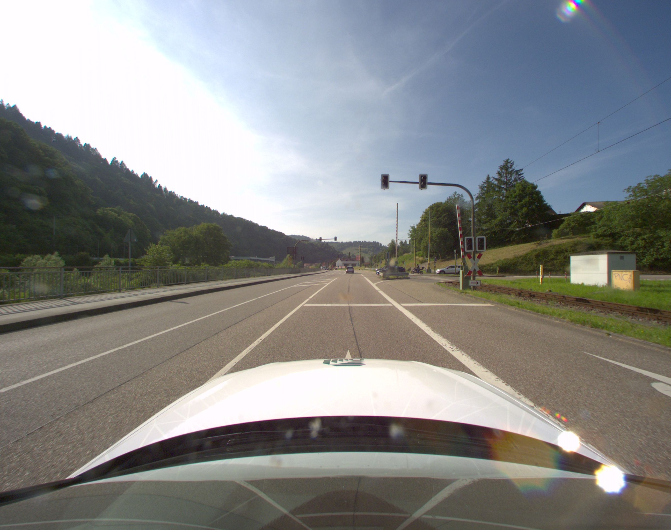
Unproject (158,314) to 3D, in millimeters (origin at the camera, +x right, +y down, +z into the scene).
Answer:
(-5743, 1601, 7931)

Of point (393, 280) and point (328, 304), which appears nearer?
point (328, 304)

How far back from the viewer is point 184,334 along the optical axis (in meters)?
5.68

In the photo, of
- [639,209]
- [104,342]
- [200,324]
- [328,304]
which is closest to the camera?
[104,342]

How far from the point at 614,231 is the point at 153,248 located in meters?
93.9

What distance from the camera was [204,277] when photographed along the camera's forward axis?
19100 mm

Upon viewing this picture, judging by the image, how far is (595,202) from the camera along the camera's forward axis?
74.8 metres

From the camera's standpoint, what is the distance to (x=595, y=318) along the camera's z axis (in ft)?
20.0

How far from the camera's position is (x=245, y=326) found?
20.7ft

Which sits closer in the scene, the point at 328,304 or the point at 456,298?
the point at 328,304

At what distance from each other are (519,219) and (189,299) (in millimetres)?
65231

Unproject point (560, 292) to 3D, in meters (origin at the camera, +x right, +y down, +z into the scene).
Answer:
(12.09, 1.58, 13.77)

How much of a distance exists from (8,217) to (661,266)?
15655 centimetres

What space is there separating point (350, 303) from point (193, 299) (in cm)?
743

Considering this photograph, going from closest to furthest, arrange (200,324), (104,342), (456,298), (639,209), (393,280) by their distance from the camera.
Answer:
(104,342) → (200,324) → (456,298) → (393,280) → (639,209)

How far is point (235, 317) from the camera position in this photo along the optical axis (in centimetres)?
735

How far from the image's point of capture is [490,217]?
2370 inches

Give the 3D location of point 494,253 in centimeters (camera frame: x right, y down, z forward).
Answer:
(3189, -208, 5181)

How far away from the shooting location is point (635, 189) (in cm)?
3893

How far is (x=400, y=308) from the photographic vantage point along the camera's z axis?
28.3 ft

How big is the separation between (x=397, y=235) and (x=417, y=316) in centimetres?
2322

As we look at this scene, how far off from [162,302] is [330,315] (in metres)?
7.67

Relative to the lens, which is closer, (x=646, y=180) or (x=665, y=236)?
(x=665, y=236)
